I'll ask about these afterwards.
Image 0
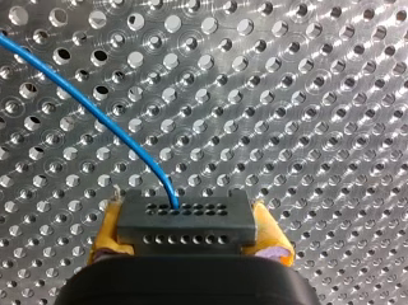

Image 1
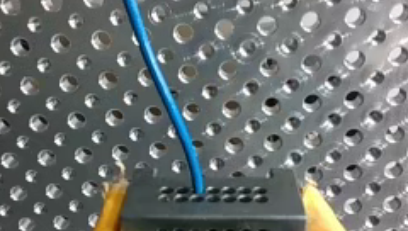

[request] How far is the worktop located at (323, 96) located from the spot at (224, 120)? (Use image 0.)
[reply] approx 63 millimetres
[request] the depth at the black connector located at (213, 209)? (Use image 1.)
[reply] 114 millimetres or so.
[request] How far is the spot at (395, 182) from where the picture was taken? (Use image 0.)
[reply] 289 millimetres, roughly.
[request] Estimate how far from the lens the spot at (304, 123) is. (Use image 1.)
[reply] Looks like 258 millimetres.
